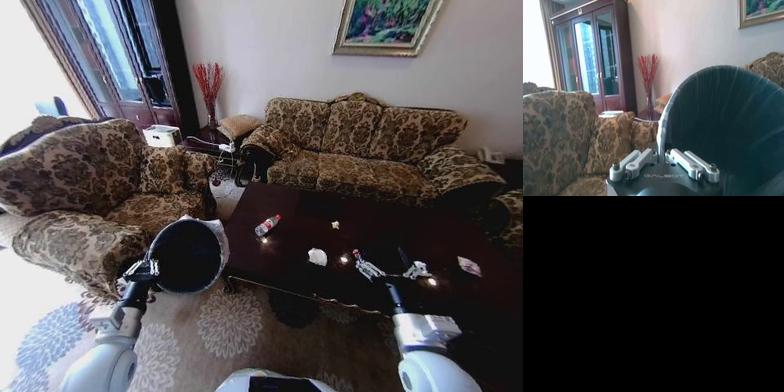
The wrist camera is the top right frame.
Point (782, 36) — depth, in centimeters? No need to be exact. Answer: 197 centimeters
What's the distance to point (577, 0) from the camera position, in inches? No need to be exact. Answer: 116 inches
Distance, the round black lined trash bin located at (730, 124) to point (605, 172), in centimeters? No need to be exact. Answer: 110 centimeters
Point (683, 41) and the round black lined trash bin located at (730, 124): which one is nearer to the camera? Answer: The round black lined trash bin located at (730, 124)
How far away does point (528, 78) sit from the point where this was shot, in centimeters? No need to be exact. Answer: 254 centimeters
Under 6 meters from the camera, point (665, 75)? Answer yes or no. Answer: Yes
